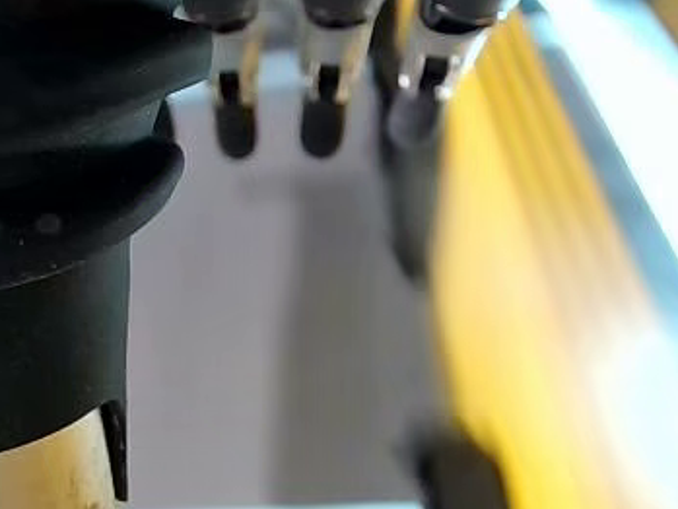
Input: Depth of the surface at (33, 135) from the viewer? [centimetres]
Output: Close to 5.8 cm.
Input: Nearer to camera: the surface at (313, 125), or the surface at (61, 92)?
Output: That's the surface at (61, 92).
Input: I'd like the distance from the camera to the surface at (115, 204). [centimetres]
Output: Depth: 7.2 cm.
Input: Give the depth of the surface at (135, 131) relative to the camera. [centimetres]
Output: Depth: 7.5 cm.
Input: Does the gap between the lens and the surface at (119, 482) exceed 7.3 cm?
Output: Yes
